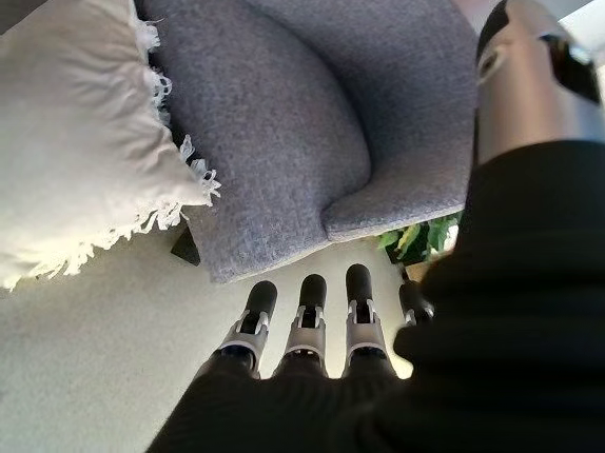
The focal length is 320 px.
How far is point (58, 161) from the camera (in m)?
0.403
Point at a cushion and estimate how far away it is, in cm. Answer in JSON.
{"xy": [79, 126], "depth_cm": 40.4}
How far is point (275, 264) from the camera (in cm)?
49.7
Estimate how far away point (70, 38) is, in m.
0.423
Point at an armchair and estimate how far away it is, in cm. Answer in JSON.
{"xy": [285, 106], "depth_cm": 61.2}
